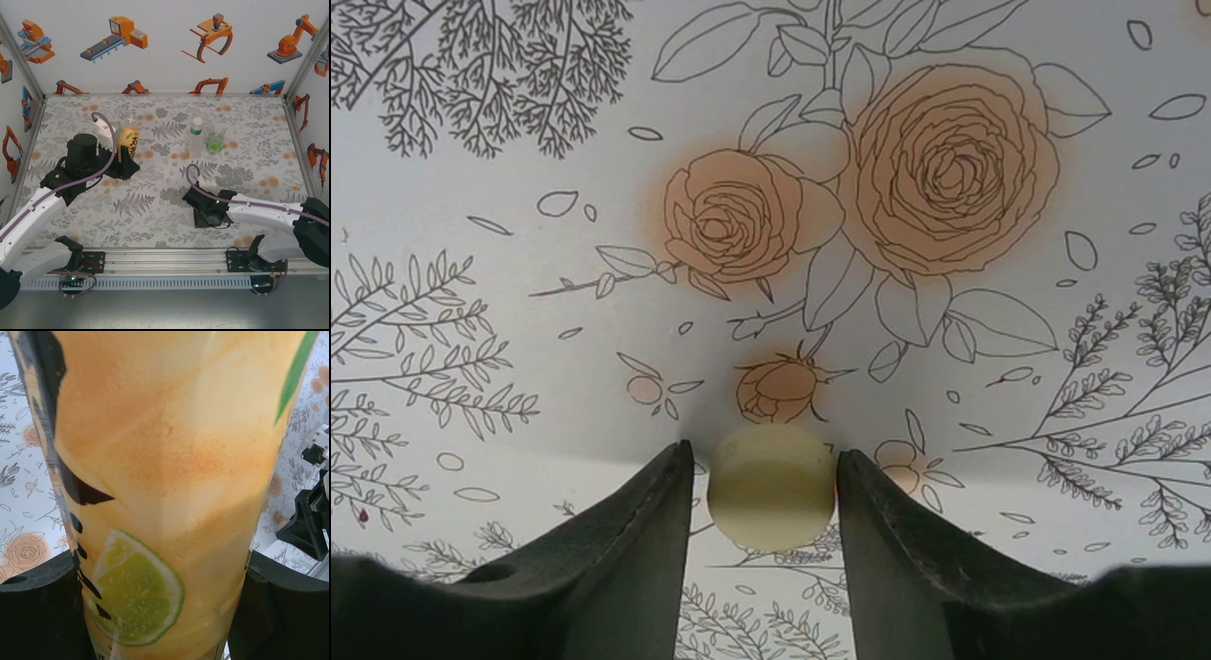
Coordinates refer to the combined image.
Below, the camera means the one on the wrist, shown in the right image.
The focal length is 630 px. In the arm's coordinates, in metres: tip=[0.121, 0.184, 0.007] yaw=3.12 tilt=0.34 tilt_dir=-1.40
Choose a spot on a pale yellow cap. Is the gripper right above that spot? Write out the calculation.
Pale yellow cap: pixel (771, 486)
Going straight down, the gripper lands at: (763, 460)
Error right in the image ~ 0.003 m
Error up in the image ~ 0.001 m
Image right, in the arm's axes = (cos(yaw), sin(yaw)) = (cos(3.12), sin(3.12)) = (-1.000, 0.022)
Image up, in the arm's axes = (-sin(yaw), cos(yaw)) = (-0.022, -1.000)
Move = error right * image right + error up * image up = 0.003 * (-1.000, 0.022) + 0.001 * (-0.022, -1.000) = (-0.003, -0.001) m
Target = tip + move = (0.121, 0.184) + (-0.003, -0.001) = (0.118, 0.183) m
Length of the move = sqrt((-0.003)**2 + (-0.001)**2) = 0.003 m
Lined up (within 0.02 m)? 0.003 < 0.02, so yes
